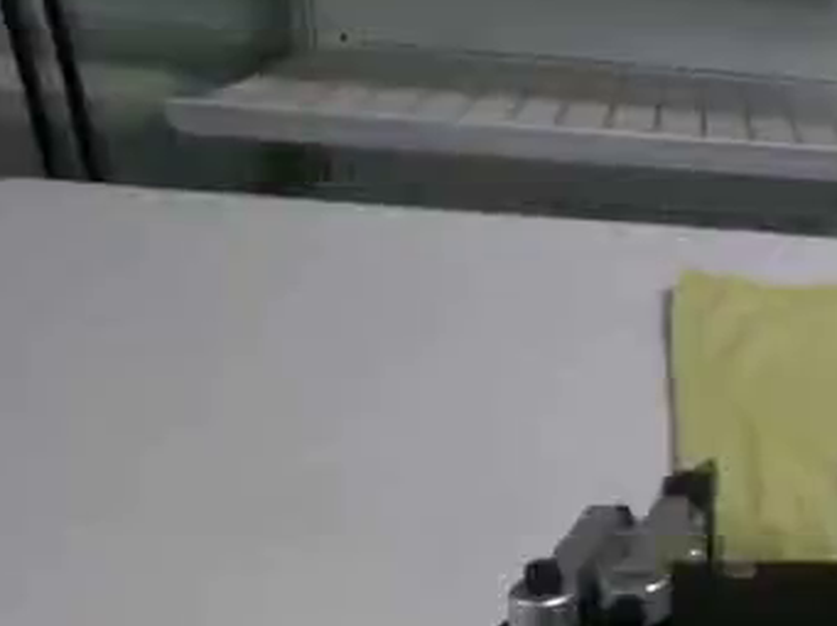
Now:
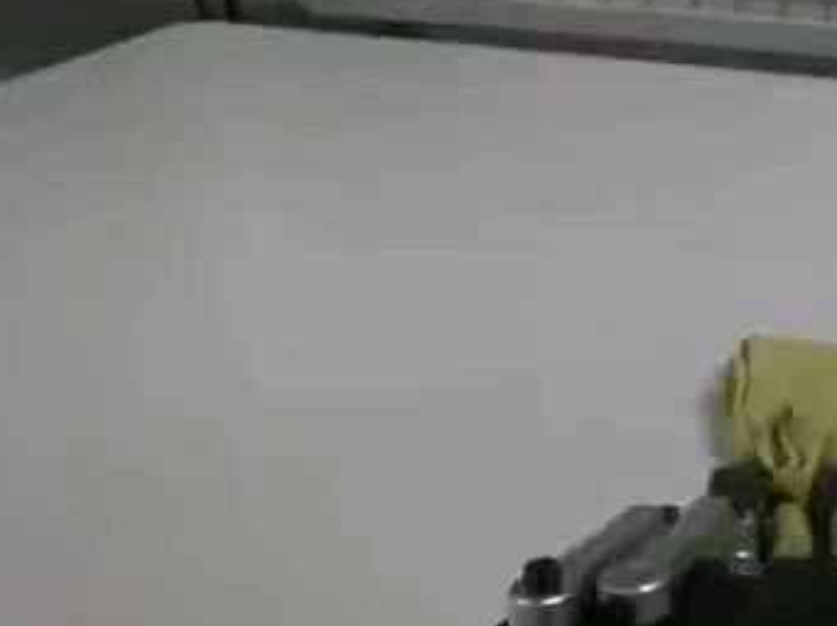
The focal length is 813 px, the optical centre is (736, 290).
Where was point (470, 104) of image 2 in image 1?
[323, 287]
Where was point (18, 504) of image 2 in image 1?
out of view
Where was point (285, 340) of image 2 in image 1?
out of view
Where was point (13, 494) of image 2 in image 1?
out of view
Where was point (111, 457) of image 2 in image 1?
out of view
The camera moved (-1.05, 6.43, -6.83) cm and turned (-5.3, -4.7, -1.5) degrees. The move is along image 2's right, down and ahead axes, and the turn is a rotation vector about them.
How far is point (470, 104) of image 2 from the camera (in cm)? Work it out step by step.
In image 1: (323, 287)
Lens distortion: small
Without the rotation = (323, 287) rotated by (5.3, 4.7, 1.5) degrees = (403, 203)
Disparity in y = 203 - 104 = 99 px
Pixels from centre = 203 - 290 = -87 px
Depth = (focal length * move down - pixels from centre * move ahead) / disparity = (813 * 6.43 - (-87) * (-6.83)) / 99 = (5227.59 - 594.21) / 99 = 4633.38 / 99 = 46.8 cm
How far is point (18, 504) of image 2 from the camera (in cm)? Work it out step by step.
In image 1: out of view, so can't triangulate
Depth by eye ≈ 19.9 cm
